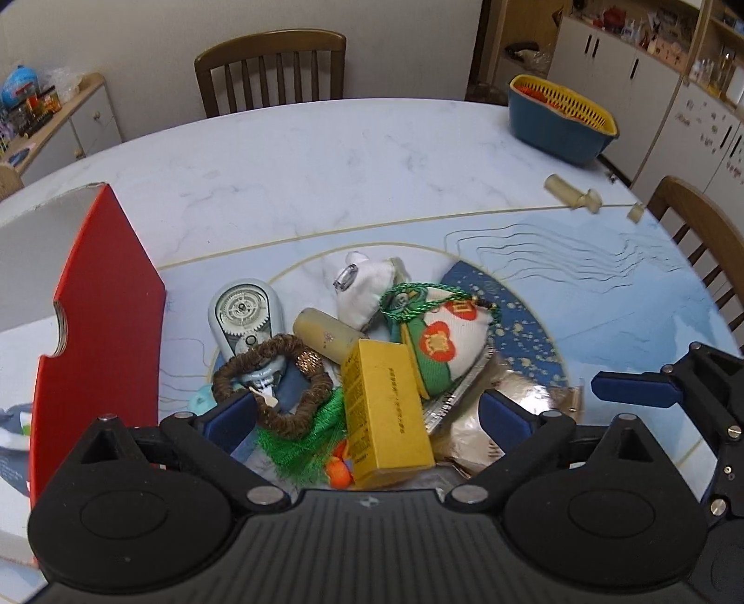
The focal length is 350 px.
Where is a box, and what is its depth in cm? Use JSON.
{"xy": [81, 288], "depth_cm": 12.9}
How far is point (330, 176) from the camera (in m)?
0.336
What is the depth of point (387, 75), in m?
1.005
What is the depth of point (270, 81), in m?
0.884
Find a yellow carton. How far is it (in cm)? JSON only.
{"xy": [388, 439], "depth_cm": 14.9}
